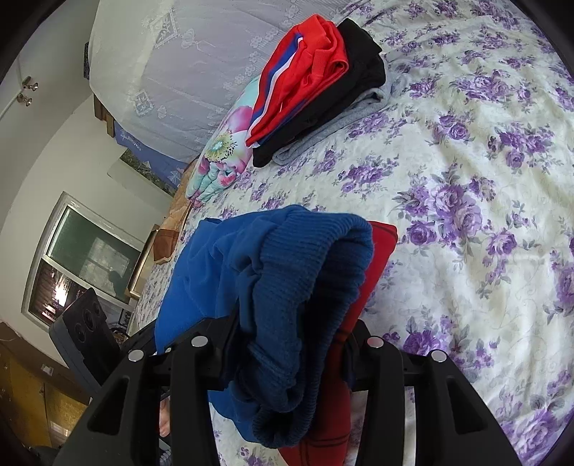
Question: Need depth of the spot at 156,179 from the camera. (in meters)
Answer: Looks like 1.635 meters.

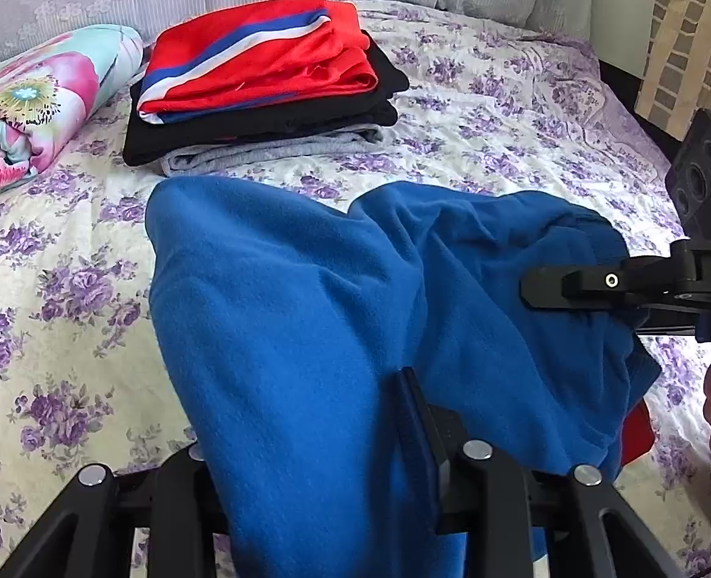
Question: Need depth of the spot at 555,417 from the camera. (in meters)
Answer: Looks like 0.125 meters.

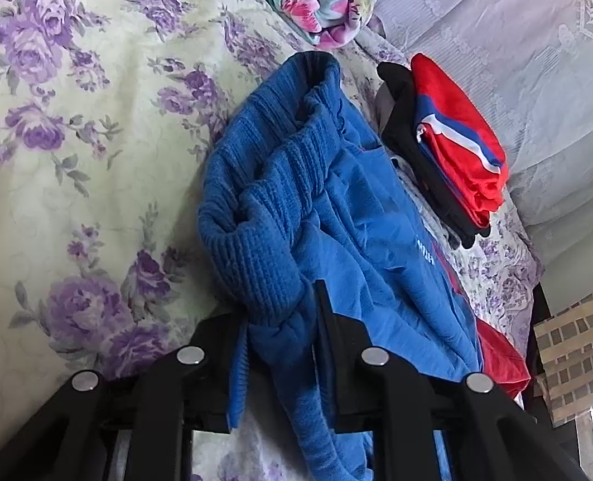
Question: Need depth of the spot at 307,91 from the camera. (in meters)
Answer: Looks like 0.189 meters.

